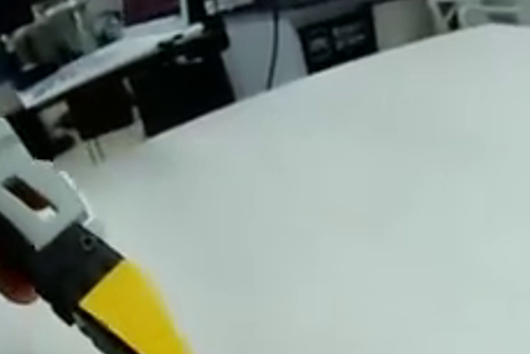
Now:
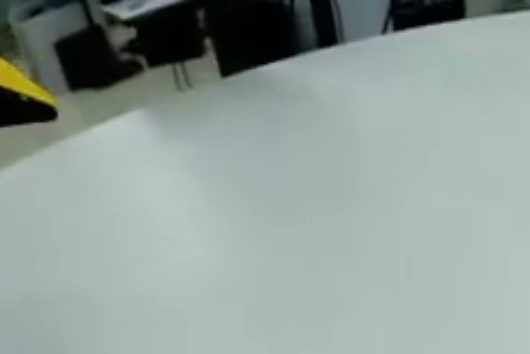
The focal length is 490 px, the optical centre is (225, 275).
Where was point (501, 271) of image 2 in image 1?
[332, 288]
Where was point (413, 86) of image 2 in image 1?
[285, 135]
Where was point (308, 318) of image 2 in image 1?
hidden
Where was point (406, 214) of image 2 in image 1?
[254, 252]
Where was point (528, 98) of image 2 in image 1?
[393, 127]
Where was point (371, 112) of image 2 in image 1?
[242, 165]
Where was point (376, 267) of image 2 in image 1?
[221, 300]
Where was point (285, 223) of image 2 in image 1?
[152, 274]
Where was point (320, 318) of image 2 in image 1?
hidden
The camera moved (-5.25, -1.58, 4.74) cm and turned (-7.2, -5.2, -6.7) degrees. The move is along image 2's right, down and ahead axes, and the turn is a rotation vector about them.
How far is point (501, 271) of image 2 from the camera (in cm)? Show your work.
Match in image 1: (332, 288)
Lens distortion: too large to triangulate
Depth by eye ≈ 21.9 cm
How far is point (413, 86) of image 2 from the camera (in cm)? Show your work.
Match in image 1: (285, 135)
Lens distortion: too large to triangulate
Depth by eye ≈ 41.9 cm
